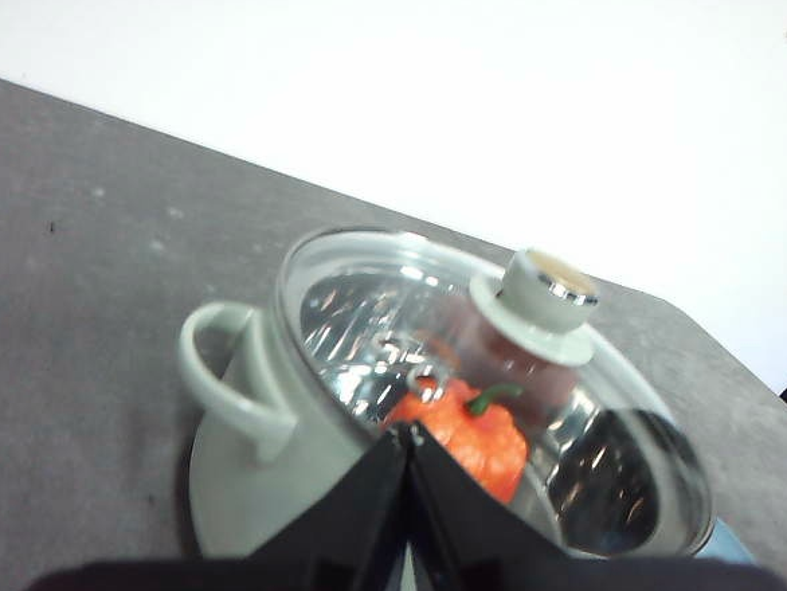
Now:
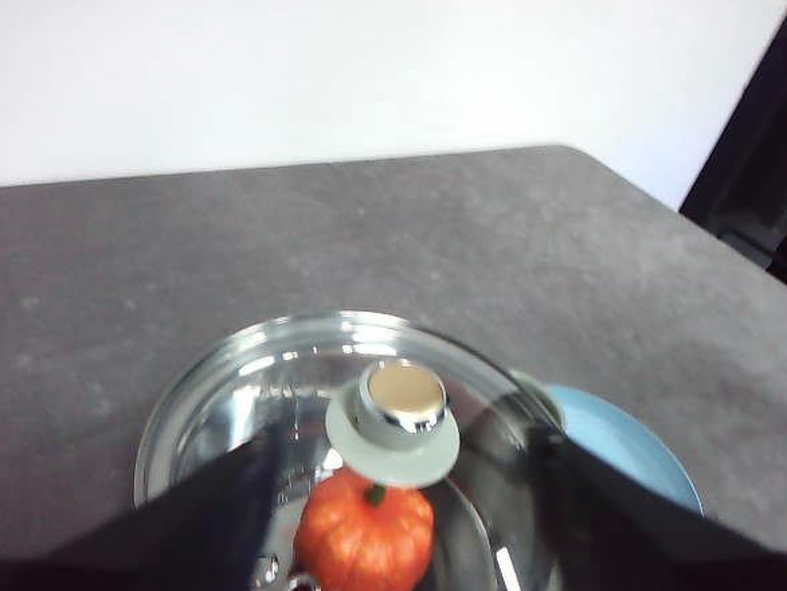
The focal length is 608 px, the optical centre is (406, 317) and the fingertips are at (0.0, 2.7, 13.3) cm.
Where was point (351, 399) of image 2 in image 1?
[495, 281]
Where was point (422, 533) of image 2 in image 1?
[514, 459]
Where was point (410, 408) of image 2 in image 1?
[564, 278]
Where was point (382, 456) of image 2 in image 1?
[521, 325]
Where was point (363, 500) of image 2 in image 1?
[462, 409]
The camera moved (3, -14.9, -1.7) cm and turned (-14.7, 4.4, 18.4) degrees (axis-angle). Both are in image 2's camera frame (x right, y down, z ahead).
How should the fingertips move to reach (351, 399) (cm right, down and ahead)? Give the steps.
In image 1: (495, 281)
Lens distortion: small
With the camera's turn undone = (495, 281) rotated by (14.7, -4.4, -18.4) degrees = (409, 101)
Parallax in y = 101 - 399 = -298 px
Pixels from centre = 101 - 317 = -216 px
Depth = (focal length * move down - pixels from centre * move ahead) / parallax = (608 * (-14.9) - (-216) * (-1.7)) / (-298) = (-9059.2 - 367.2) / (-298) = -9426.4 / (-298) = 31.6 cm
Right of the camera = (x - centre x) * depth / focal length = (351 - 406) * 31.6 / 608 = -2.9 cm
Down from the camera = (y - centre y) * depth / focal length = (399 - 317) * 31.6 / 608 = 4.3 cm
From the fingertips = (right, down, depth) - fingertips = (-2.9, 4.3, 31.6) - (0.0, 2.7, 13.3) = (-2.9, 1.6, 18.3) cm
Between the fingers? no
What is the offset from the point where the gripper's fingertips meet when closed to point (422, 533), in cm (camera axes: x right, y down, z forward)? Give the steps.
In image 1: (514, 459)
Lens distortion: small
With the camera's turn undone = (514, 459) rotated by (14.7, -4.4, -18.4) degrees = (479, 270)
Parallax in y = 270 - 533 = -263 px
Pixels from centre = 270 - 317 = -47 px
Depth = (focal length * move down - pixels from centre * move ahead) / parallax = (608 * (-14.9) - (-47) * (-1.7)) / (-263) = (-9059.2 - 79.9) / (-263) = -9139.1 / (-263) = 34.7 cm
Right of the camera = (x - centre x) * depth / focal length = (422 - 406) * 34.7 / 608 = 0.9 cm
Down from the camera = (y - centre y) * depth / focal length = (533 - 317) * 34.7 / 608 = 12.3 cm
From the fingertips = (right, down, depth) - fingertips = (0.9, 12.3, 34.7) - (0.0, 2.7, 13.3) = (0.9, 9.6, 21.4) cm
Between the fingers? no
